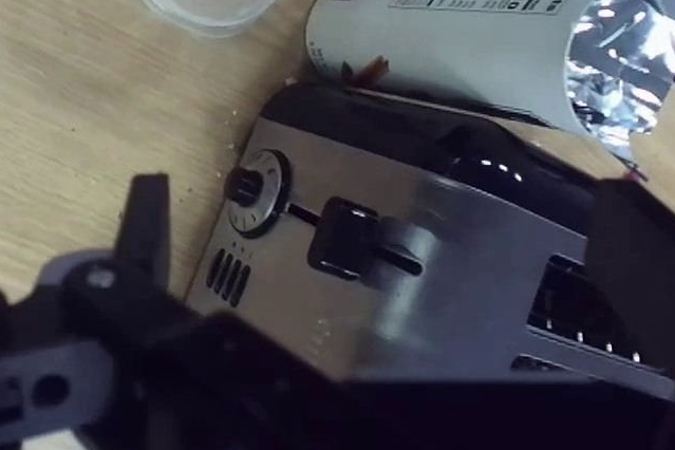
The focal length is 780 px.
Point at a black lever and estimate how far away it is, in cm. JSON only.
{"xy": [343, 239], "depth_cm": 34.1}
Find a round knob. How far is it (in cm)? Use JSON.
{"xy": [247, 188], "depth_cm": 42.2}
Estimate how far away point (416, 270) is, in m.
0.326
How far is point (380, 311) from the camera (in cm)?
33.0
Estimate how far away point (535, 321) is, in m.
0.359
